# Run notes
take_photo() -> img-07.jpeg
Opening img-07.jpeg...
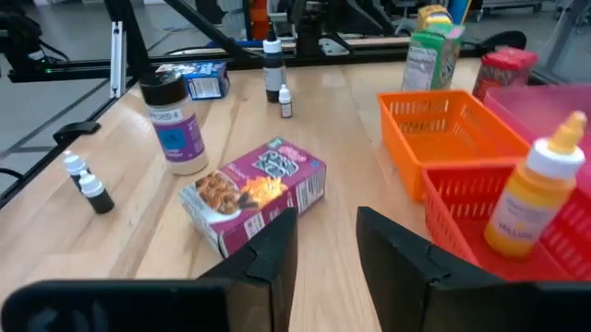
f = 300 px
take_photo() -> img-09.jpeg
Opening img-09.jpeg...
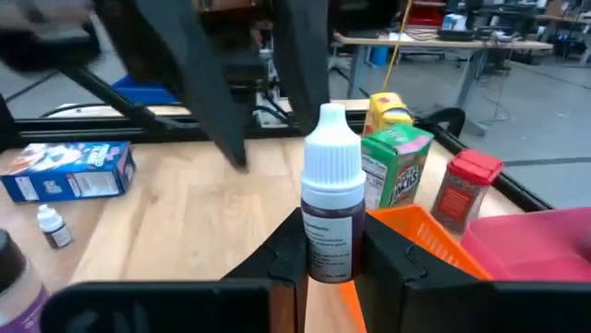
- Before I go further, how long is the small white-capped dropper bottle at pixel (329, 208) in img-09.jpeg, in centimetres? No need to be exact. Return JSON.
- {"value_cm": 5}
